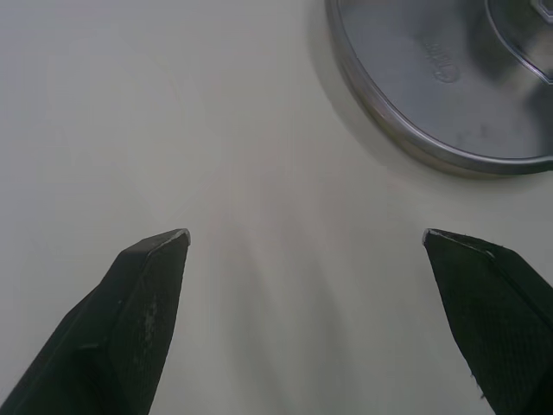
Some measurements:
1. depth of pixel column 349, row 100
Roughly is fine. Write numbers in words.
Nineteen centimetres
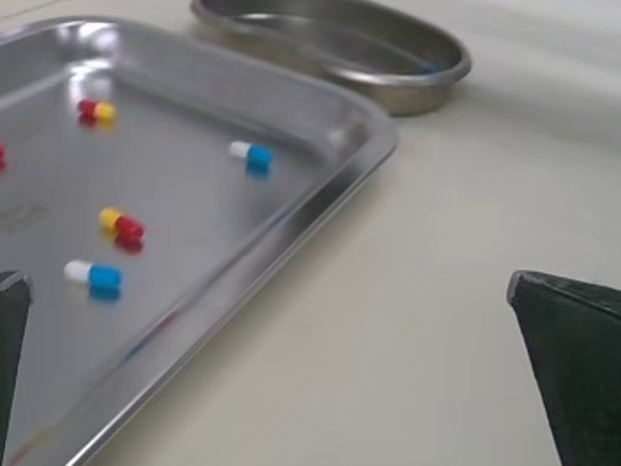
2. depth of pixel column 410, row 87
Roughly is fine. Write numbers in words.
Thirty-seven centimetres
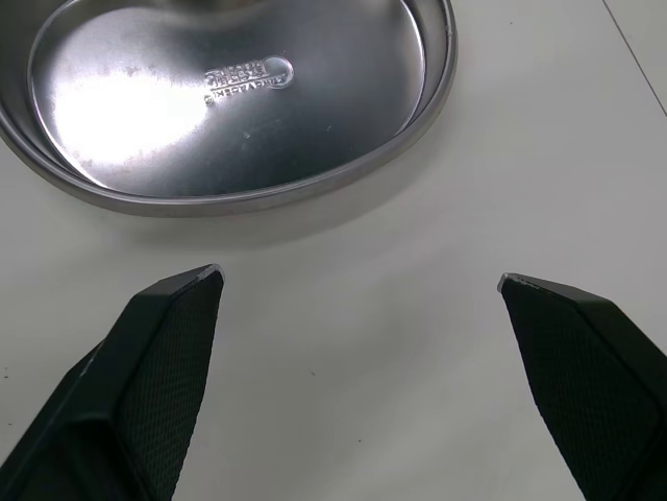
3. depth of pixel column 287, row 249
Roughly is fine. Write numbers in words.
Fifteen centimetres
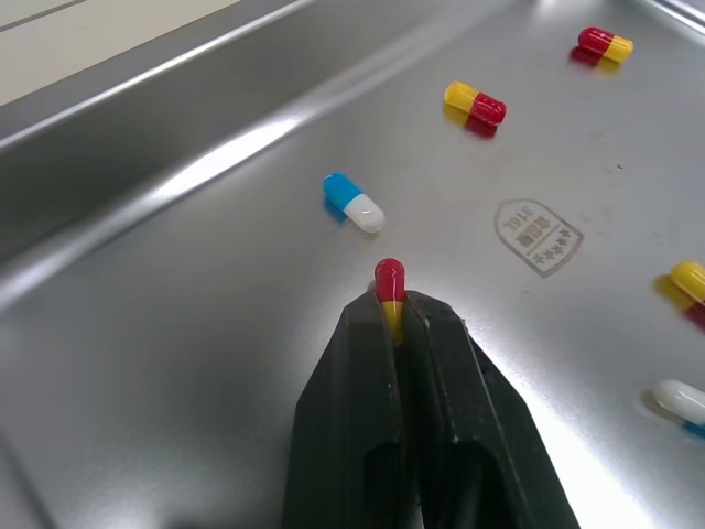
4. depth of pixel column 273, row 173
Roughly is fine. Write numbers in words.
Thirteen centimetres
